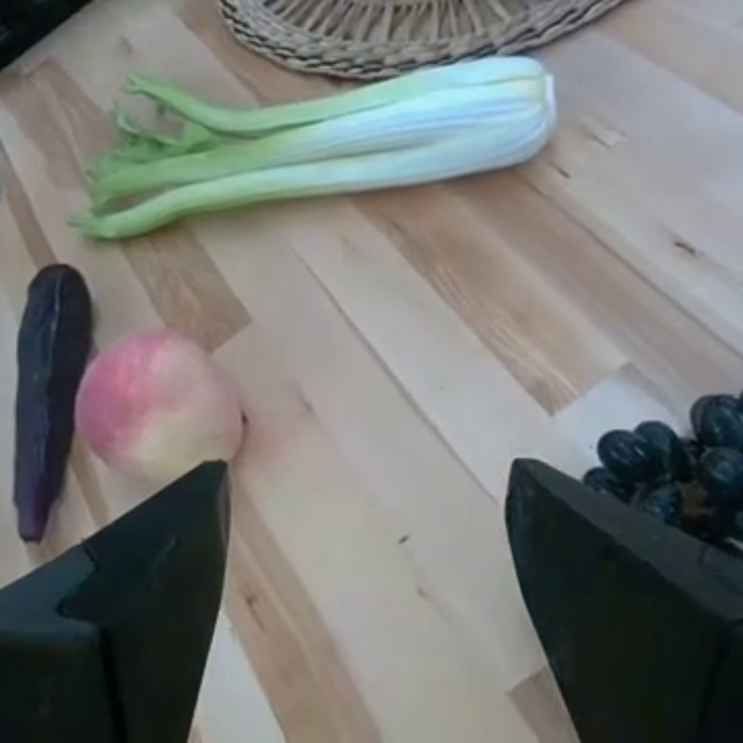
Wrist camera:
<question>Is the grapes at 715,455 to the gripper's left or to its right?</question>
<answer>right</answer>
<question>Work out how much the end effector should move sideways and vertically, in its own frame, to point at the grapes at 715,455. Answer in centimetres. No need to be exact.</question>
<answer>right 13, down 5</answer>
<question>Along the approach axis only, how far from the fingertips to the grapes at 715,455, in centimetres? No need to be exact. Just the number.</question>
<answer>11</answer>
